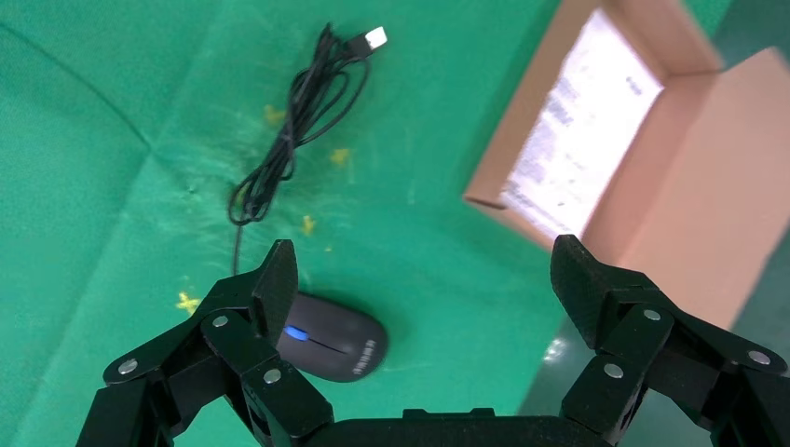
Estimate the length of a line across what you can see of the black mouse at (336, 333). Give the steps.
Actual span ≈ 6.1 cm
Endpoints: (321, 377), (347, 306)
Apparent span = √((347 − 321)² + (377 − 306)²) = 76 px
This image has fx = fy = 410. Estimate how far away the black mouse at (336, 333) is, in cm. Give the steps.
Depth = focal length × actual span ÷ apparent span = 410 × 6.1 ÷ 76 = 32.9 cm
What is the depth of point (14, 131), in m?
0.214
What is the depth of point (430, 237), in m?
0.353
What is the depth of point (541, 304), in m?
0.437
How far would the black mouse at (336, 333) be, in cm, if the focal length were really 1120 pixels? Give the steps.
Depth = focal length × actual span ÷ apparent span = 1120 × 6.1 ÷ 76 = 89.9 cm
